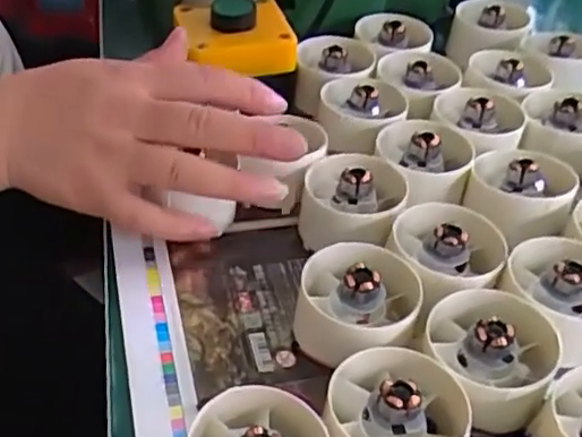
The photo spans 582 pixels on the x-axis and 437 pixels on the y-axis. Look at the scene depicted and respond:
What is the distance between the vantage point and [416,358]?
27.4cm

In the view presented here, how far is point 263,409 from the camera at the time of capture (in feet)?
0.850

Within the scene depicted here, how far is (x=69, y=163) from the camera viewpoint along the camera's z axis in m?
0.327

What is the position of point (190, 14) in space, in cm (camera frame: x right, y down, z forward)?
(-6.7, -13.3, 46.1)

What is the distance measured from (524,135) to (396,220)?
12.8 centimetres

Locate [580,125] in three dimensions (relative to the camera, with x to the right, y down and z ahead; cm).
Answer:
(16.4, -5.2, 42.4)

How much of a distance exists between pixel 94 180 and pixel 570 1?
4.221 ft

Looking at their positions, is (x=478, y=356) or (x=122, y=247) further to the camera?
(x=122, y=247)

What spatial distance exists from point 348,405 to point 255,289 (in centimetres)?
9.1

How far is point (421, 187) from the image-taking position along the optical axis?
37.6 centimetres

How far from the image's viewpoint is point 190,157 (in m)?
0.329

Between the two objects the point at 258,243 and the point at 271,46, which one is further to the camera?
the point at 271,46

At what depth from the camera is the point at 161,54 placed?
0.365 metres

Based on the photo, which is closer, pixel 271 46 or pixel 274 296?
pixel 274 296

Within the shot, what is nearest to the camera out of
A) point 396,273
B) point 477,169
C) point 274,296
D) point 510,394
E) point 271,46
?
point 510,394

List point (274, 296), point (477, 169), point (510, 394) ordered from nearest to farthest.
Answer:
point (510, 394), point (274, 296), point (477, 169)

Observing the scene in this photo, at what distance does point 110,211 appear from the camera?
0.339m

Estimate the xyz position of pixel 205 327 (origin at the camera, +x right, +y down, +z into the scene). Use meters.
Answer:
(-0.041, 0.052, 0.324)

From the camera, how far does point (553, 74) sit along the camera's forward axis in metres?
0.454

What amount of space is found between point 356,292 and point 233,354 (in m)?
0.064

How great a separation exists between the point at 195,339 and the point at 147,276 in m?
0.047

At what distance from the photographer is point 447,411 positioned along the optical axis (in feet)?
0.918

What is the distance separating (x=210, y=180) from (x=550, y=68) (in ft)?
0.801
